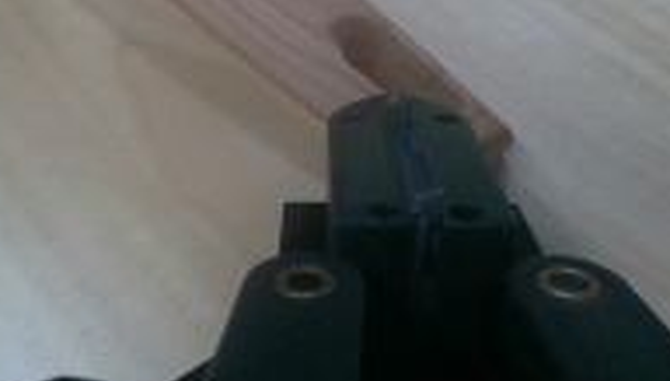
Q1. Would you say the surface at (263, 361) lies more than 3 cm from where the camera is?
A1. Yep.

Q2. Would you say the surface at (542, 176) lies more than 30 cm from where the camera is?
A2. Nope.

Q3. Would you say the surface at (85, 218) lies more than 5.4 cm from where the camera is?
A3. Yep.

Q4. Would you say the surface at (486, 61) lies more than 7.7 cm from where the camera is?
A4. Yep.

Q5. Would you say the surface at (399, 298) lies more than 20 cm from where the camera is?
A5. Nope.

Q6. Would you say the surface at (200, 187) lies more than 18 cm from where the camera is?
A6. Nope.

